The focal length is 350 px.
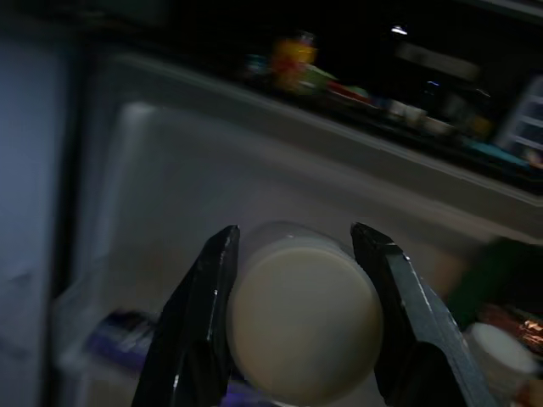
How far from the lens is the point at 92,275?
0.27 m

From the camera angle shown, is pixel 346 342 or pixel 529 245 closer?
pixel 346 342

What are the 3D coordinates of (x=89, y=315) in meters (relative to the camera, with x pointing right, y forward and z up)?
(-0.140, 0.263, -0.088)

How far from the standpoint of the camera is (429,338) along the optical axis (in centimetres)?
6.4

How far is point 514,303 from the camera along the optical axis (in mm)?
257

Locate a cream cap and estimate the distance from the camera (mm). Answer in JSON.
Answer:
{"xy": [305, 318], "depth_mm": 74}

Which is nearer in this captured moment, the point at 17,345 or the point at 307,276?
the point at 307,276

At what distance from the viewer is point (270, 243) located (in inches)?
3.18

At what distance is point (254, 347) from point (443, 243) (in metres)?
0.24

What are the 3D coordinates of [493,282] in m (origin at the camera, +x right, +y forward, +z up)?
(0.169, 0.261, -0.063)

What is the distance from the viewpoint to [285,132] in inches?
10.19

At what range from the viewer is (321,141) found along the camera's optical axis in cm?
25.6

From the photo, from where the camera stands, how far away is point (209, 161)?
276 mm

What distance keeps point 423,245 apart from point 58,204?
31.8 cm

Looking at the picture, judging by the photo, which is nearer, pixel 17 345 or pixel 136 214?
pixel 136 214

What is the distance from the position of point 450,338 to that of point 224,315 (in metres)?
0.05

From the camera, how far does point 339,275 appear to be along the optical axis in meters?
0.08

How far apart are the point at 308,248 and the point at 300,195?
201 mm
